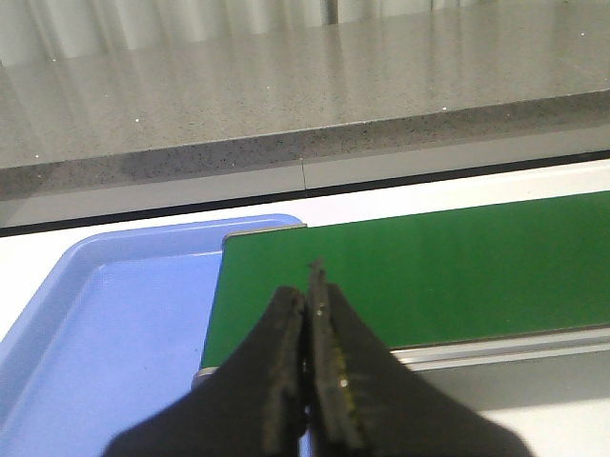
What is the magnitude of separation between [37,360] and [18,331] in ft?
0.099

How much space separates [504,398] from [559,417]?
35mm

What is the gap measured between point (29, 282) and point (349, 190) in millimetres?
390

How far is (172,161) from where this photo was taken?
57.7 cm

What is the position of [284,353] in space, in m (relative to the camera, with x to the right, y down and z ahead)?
(-0.004, 0.026, 0.084)

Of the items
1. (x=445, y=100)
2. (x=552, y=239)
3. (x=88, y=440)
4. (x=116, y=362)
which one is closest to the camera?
(x=88, y=440)

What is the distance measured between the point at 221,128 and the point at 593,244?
42.5 centimetres

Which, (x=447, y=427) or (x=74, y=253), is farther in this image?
(x=74, y=253)

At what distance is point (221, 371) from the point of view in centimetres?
7.8

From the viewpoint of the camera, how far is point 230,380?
7.5 cm

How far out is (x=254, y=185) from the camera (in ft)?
1.977

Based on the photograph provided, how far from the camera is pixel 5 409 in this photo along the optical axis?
368 mm

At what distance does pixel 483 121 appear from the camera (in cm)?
56.0

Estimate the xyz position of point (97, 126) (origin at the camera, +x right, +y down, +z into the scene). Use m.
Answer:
(-0.292, -0.114, 0.660)

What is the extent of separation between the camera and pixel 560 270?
0.338 metres

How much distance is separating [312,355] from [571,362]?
33.3 cm

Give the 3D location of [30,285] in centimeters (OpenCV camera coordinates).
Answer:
(-30.2, 8.6, 51.8)

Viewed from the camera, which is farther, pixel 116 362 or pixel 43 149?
pixel 43 149

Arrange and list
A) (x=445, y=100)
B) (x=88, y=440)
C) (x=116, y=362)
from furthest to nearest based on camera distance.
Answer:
(x=445, y=100) → (x=116, y=362) → (x=88, y=440)

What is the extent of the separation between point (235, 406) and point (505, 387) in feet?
1.087

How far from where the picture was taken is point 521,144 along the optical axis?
1.895 ft

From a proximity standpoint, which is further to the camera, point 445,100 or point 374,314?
point 445,100

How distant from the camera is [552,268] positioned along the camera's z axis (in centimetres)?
34.2
